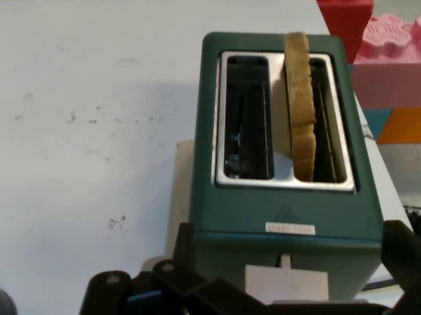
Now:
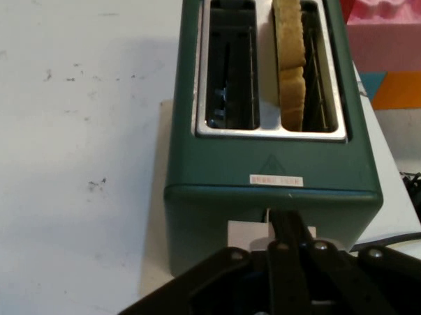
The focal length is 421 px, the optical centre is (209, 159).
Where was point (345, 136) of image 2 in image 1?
[353, 187]
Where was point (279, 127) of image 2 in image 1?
[292, 177]
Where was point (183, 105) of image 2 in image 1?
[204, 156]
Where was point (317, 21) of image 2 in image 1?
[325, 77]
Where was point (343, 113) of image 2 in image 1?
[351, 165]
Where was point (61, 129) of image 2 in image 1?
[83, 168]
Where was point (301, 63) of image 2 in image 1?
[311, 121]
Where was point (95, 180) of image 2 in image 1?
[115, 217]
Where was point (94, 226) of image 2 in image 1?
[114, 263]
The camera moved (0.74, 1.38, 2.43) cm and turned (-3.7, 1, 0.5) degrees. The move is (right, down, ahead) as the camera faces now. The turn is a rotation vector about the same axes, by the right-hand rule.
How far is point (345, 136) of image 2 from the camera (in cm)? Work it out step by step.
Match in image 1: (353, 187)
Lens distortion: small
With the camera's turn undone = (353, 187) rotated by (3.7, -1, -0.5) degrees = (345, 158)
Shift in y = 158 - 136 = 22 px
Pixels from centre = 158 - 159 = -1 px
Depth = (focal length * move down - pixels from centre * move ahead) / shift = (421 * 1.38 - (-1) * 2.43) / 22 = (580.98 - (-2.43)) / 22 = 583.41 / 22 = 26.5 cm
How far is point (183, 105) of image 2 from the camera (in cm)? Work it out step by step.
Match in image 1: (204, 156)
Lens distortion: small
With the camera's turn undone = (204, 156) rotated by (3.7, -1, -0.5) degrees = (196, 129)
Shift in y = 129 - 105 = 24 px
Pixels from centre = 129 - 159 = -30 px
Depth = (focal length * move down - pixels from centre * move ahead) / shift = (421 * 1.38 - (-30) * 2.43) / 24 = (580.98 - (-72.9)) / 24 = 653.88 / 24 = 27.2 cm
